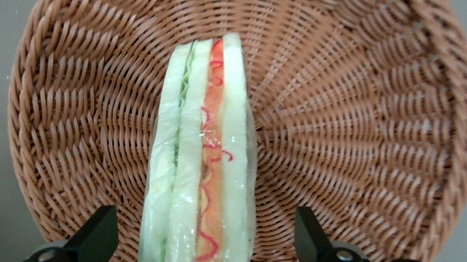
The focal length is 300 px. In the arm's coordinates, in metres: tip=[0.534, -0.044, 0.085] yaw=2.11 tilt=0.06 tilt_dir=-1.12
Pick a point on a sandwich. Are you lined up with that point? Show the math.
Sandwich: at (201, 181)
Spot straight below the gripper: (208, 211)
Gap right in the image ≈ 0.000 m
Gap up in the image ≈ 0.023 m
Image right, in the arm's axes = (cos(yaw), sin(yaw)) = (cos(2.11), sin(2.11)) = (-0.513, 0.858)
Image up, in the arm's axes = (-sin(yaw), cos(yaw)) = (-0.858, -0.513)
Move = gap right × image right + gap up × image up = 0.000 × (-0.513, 0.858) + 0.023 × (-0.858, -0.513) = (-0.020, -0.012) m
Goal = tip + move = (0.534, -0.044) + (-0.020, -0.012) = (0.514, -0.056) m
Distance to move = √((-0.020)² + (-0.012)²) = 0.023 m
Lined up (within 0.02 m)? 0.023 ≥ 0.02, so no
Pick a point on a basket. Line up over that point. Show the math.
Basket: at (353, 119)
Spot straight below the gripper: (208, 211)
Gap right in the image ≈ 0.098 m
Gap up in the image ≈ 0.038 m
Image right, in the arm's axes = (cos(yaw), sin(yaw)) = (cos(2.11), sin(2.11)) = (-0.513, 0.858)
Image up, in the arm's axes = (-sin(yaw), cos(yaw)) = (-0.858, -0.513)
Move = gap right × image right + gap up × image up = 0.098 × (-0.513, 0.858) + 0.038 × (-0.858, -0.513) = (-0.083, 0.065) m
Goal = tip + move = (0.534, -0.044) + (-0.083, 0.065) = (0.451, 0.021) m
Distance to move = √((-0.083)² + 0.065²) = 0.105 m
Lined up before the move (within 0.02 m)? 0.105 ≥ 0.02, so no
